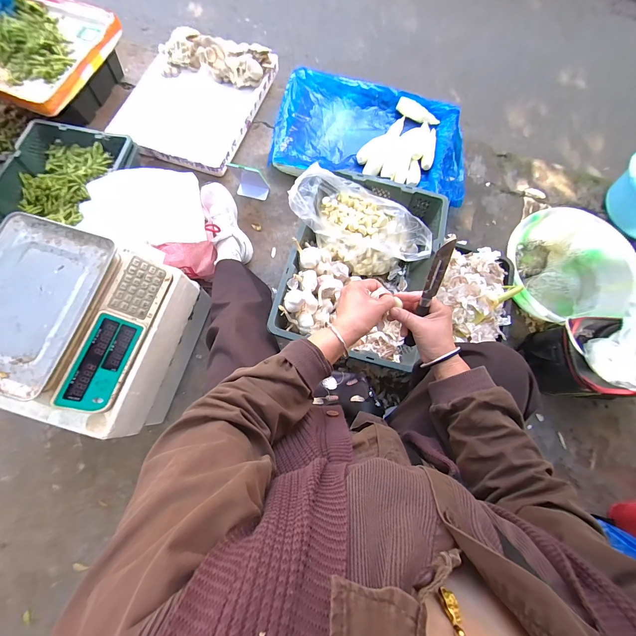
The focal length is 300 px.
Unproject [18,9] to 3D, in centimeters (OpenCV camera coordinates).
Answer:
(-104.8, -107.8, 103.2)

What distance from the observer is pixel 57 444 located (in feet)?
2.71

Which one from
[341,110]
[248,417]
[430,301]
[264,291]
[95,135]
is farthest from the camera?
[341,110]

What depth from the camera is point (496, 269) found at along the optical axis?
868 millimetres

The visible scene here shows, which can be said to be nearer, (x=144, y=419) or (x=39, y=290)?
(x=39, y=290)

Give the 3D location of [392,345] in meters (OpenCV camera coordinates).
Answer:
(0.182, 0.068, 0.727)

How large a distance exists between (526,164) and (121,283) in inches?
56.72

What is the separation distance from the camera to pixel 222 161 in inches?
41.61

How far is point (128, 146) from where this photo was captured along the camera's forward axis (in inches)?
37.51

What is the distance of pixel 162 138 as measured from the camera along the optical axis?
1.08 meters

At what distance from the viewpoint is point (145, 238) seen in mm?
777

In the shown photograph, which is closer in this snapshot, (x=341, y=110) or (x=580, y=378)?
(x=580, y=378)

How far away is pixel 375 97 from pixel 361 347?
1035 mm

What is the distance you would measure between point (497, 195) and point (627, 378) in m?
0.74

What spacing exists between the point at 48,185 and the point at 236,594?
1.32 m

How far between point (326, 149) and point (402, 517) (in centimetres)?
118.4

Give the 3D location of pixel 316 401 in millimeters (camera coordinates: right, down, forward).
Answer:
(-2, 155, 547)

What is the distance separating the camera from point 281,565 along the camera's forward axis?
162mm

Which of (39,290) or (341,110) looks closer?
(39,290)

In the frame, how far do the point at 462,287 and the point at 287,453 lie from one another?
659mm

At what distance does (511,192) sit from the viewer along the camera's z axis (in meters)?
1.13

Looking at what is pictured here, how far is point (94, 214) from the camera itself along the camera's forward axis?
0.73 meters

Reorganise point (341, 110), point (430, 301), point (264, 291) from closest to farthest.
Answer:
point (430, 301) → point (264, 291) → point (341, 110)
